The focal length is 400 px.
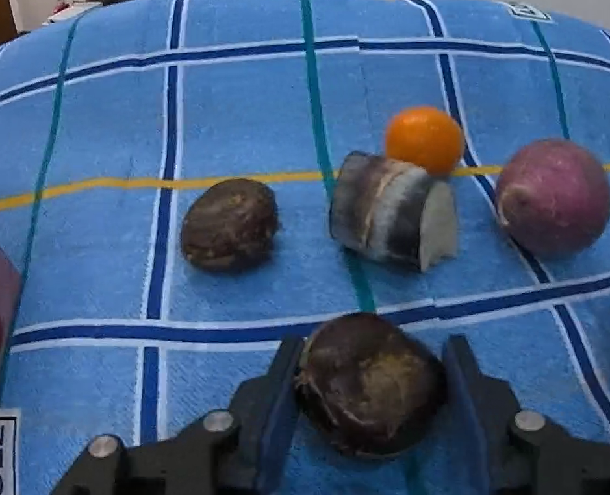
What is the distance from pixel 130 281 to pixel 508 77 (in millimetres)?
224

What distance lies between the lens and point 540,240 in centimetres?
13.5

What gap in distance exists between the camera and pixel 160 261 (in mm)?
154

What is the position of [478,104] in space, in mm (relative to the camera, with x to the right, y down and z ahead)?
(95, -81, 198)

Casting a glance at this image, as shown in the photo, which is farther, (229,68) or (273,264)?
(229,68)

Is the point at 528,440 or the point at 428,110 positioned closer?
the point at 528,440

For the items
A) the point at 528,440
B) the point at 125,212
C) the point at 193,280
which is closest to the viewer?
the point at 528,440

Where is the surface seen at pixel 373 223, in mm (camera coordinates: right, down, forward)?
(23, -8, 130)

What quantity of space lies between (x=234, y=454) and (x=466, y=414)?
53 millimetres

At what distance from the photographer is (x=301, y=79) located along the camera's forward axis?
19.9 cm

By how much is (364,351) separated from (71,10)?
2.37m

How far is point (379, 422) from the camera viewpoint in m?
0.09

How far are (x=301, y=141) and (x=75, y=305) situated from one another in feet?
0.43

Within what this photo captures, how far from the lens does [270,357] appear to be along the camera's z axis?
0.13 meters

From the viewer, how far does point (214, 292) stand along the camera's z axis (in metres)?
0.14

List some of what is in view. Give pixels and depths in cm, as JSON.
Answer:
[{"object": "blue checked cloth", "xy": [255, 114], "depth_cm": 19.7}, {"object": "dark brown wrinkled fruit", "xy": [372, 386], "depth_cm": 9.4}, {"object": "round purple root", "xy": [554, 196], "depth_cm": 12.4}]

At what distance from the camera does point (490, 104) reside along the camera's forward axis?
19.8 cm

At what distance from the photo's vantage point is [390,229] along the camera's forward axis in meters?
0.13
